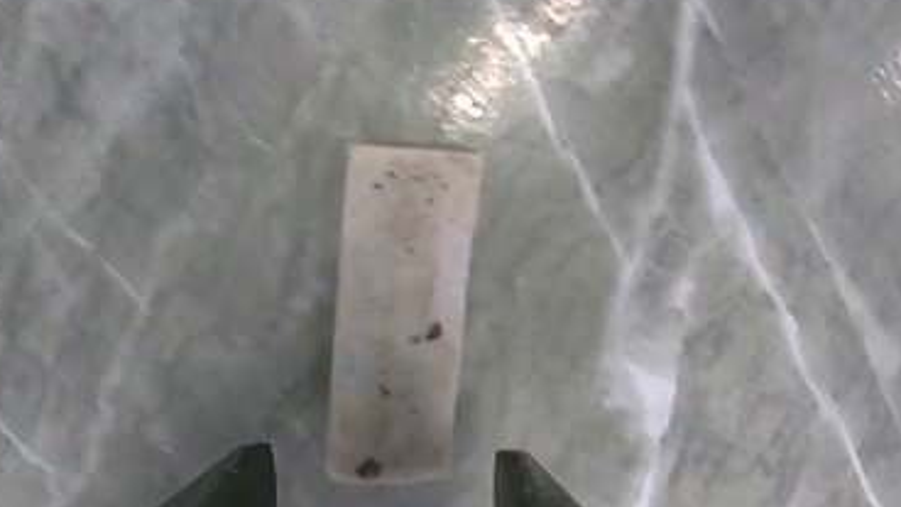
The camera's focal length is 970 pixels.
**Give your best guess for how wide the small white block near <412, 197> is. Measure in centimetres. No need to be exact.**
About 2 cm, judging by the image.

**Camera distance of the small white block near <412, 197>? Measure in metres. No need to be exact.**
It's about 0.15 m away.

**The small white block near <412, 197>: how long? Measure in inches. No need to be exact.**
Roughly 2 in.

